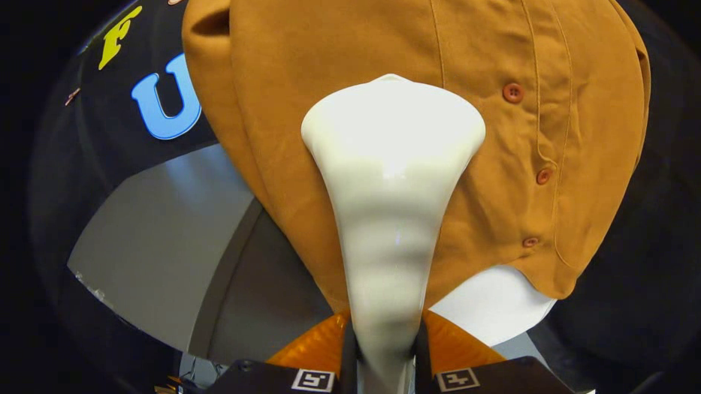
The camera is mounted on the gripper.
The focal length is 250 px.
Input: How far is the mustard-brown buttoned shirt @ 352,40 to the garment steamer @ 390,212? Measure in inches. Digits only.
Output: 4.4
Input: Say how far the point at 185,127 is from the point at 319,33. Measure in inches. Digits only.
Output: 30.8
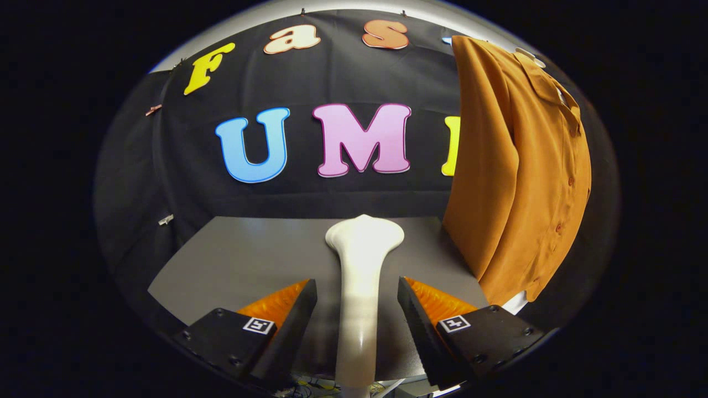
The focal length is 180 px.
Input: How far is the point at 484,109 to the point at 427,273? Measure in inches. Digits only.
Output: 9.4
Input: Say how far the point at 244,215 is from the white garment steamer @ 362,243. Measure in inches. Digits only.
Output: 27.5
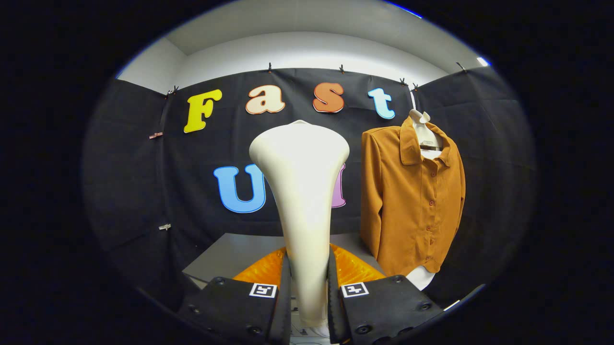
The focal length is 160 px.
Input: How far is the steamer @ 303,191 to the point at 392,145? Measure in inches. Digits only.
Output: 14.4
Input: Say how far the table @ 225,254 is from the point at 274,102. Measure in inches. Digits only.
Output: 35.7
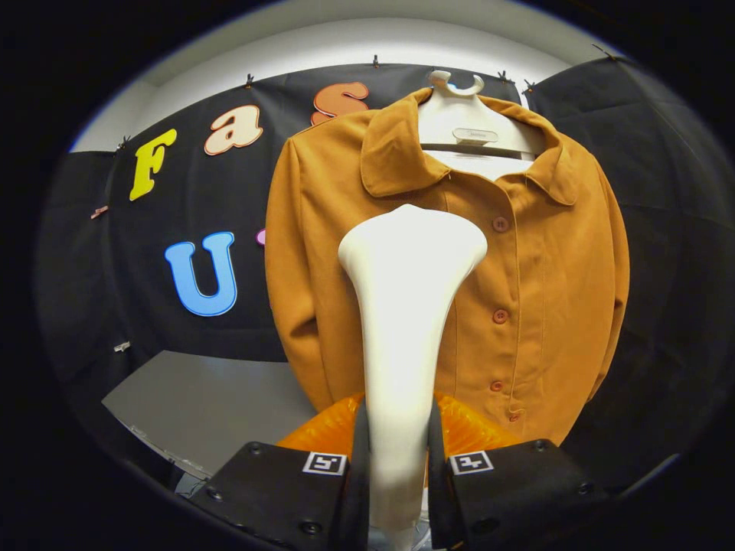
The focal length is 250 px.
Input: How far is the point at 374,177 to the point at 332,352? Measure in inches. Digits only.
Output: 7.4
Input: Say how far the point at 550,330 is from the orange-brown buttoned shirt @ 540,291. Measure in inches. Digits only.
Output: 2.0
